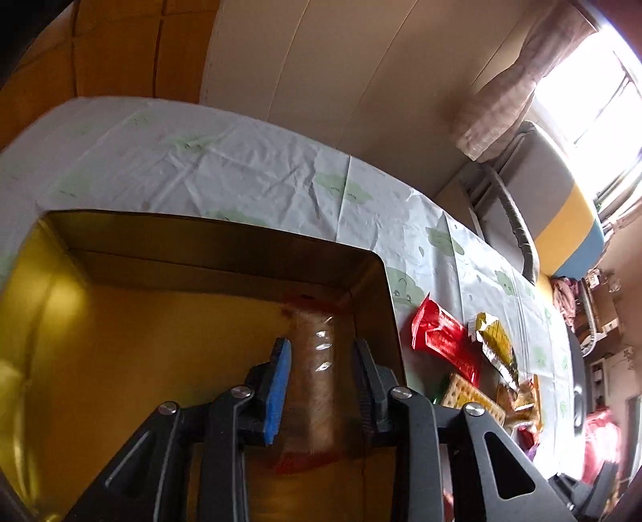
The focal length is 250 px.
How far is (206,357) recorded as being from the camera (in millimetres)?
143

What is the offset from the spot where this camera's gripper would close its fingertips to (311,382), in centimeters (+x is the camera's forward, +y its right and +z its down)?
(0.5, -0.4, 2.6)

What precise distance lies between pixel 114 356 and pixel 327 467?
0.163 meters

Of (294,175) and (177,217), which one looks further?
(294,175)

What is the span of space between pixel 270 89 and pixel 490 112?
0.981 m

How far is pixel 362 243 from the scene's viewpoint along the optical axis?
237mm

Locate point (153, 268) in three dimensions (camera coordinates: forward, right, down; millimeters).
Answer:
(154, -124, -8)

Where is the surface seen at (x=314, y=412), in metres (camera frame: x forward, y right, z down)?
(0.127, -0.003, 0.077)

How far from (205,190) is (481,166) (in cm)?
115.3

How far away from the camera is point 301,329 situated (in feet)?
0.500

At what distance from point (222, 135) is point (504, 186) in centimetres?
103.3

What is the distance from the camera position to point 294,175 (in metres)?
0.253

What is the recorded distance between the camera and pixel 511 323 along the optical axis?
29.1 cm

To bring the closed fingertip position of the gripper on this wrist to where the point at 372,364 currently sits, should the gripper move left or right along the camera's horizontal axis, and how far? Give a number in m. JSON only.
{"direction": "right", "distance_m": 0.022}

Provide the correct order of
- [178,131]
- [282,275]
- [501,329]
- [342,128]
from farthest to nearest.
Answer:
[342,128]
[178,131]
[501,329]
[282,275]

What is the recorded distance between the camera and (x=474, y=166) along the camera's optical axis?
95.0 cm

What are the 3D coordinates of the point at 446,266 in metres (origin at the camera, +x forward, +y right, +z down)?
(0.277, 0.158, -0.016)

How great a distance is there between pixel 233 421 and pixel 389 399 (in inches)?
2.02

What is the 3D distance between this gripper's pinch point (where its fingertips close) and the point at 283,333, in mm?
45

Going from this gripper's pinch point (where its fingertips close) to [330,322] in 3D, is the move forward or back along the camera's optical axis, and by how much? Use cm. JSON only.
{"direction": "forward", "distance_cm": 3.0}

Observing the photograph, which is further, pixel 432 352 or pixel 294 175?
pixel 294 175

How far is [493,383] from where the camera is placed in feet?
0.702

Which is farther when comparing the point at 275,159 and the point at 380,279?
the point at 275,159

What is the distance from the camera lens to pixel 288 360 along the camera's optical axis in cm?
10.5

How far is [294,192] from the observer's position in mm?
239

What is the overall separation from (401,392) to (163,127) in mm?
371

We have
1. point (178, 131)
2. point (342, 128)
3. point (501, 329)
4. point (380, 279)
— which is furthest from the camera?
point (342, 128)
